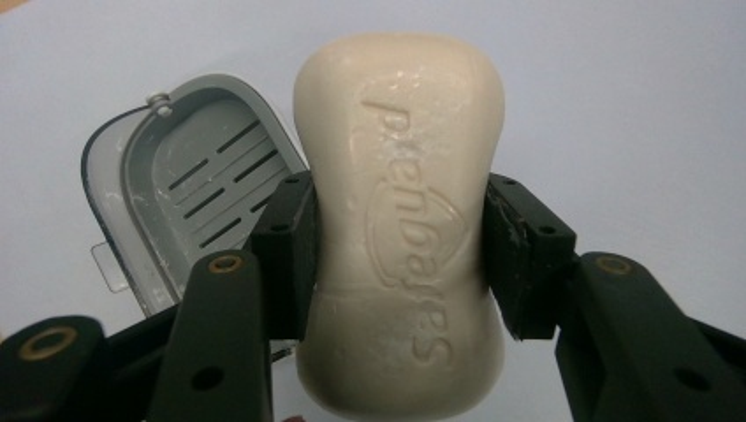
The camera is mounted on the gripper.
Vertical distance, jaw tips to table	0.101 m.
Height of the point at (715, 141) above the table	0.000 m.
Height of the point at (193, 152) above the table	0.029 m.
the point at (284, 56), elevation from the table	0.000 m.
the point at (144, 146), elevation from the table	0.033 m.
